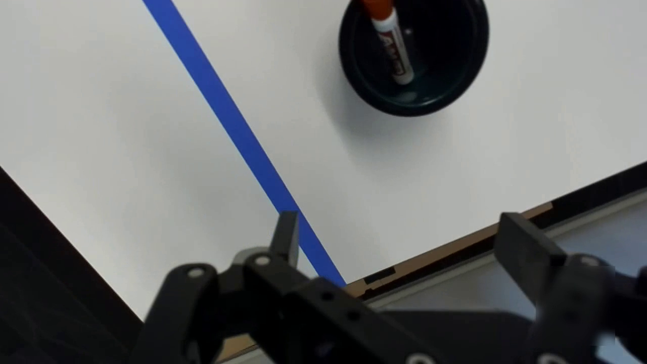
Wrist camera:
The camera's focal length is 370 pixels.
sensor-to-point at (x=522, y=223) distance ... 142 mm
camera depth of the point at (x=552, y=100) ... 361 mm
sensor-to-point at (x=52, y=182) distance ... 404 mm
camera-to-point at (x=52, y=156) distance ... 392 mm
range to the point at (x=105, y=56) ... 352 mm
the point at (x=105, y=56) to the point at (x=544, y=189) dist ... 464 mm
